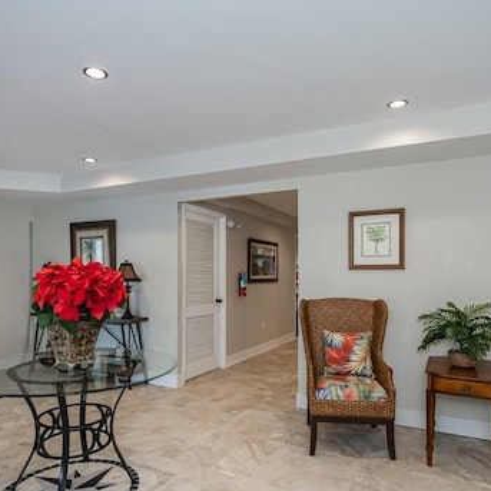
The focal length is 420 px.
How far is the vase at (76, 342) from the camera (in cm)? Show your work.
Edge pixels: (46, 332), (99, 332)
Real size ~ 30.3 cm
Apparent size = 99 - 46 = 53 px
Depth = focal length * real size / apparent size = 420 * 30.3 / 53 = 240.1 cm
